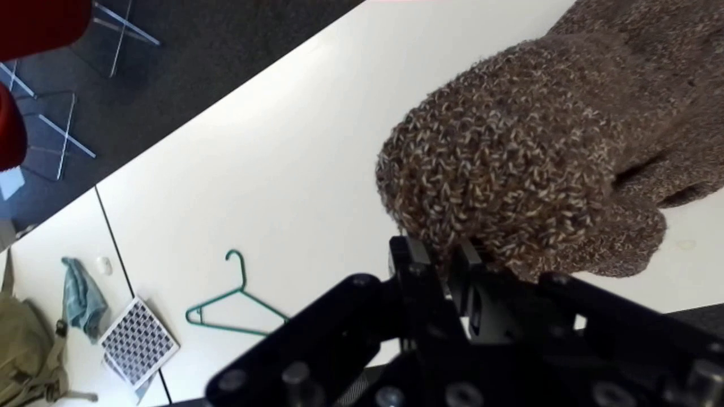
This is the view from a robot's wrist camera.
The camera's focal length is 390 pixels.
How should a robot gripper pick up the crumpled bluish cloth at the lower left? It should pinch a raised fold of the fabric and lift gently, keeping clear of the items beside it.
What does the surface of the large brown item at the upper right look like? It has a coarse, knitted-looking texture flecked with lighter and darker brown.
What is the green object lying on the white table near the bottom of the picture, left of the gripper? A clothes hanger
Figure out whether point <420, 34> or point <299, 196> is nearer the camera. Tell me briefly. point <420, 34>
Taking depth into account, what's the distance between point <707, 214> and the bluish cloth at <83, 299>? Give it in millimetres. Tell me briefly. Roughly 1620 mm in a straight line.
